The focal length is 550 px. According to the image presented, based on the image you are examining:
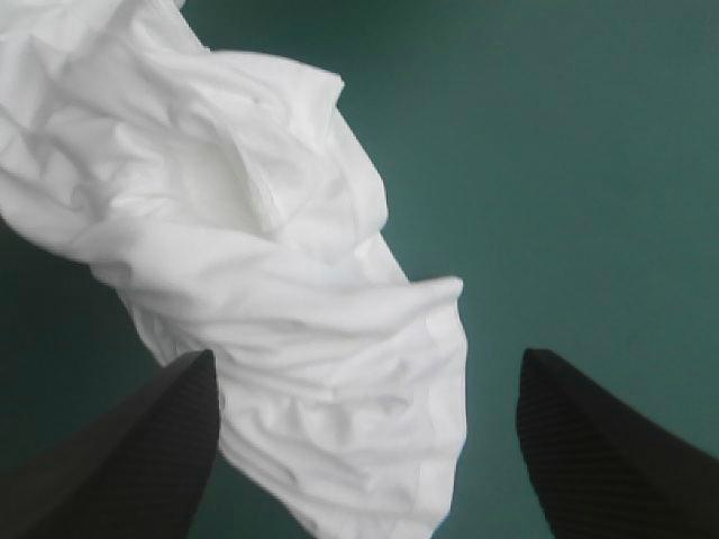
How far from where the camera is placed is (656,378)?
0.350 metres

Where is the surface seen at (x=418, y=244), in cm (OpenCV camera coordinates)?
(3.6, 0.0, 33.5)

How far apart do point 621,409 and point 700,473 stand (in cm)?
1.9

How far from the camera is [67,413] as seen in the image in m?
0.297

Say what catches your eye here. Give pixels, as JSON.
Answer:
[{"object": "T-shirt", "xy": [282, 282]}]

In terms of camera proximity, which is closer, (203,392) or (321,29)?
(203,392)

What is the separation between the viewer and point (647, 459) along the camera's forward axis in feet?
0.253

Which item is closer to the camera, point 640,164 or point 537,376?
point 537,376

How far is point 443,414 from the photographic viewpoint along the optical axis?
12.38 inches

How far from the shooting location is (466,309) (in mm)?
335

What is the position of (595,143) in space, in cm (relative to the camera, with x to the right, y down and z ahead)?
(15.3, -6.5, 36.1)

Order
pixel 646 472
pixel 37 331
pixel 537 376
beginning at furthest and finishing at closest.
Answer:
pixel 37 331
pixel 537 376
pixel 646 472

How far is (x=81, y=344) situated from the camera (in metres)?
0.300

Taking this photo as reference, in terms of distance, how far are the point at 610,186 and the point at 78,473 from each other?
35.4 centimetres

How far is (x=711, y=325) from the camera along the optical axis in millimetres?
359

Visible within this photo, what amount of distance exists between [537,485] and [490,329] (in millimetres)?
230

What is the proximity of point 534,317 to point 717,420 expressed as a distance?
5.37 inches

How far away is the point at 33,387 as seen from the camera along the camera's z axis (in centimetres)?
29.5
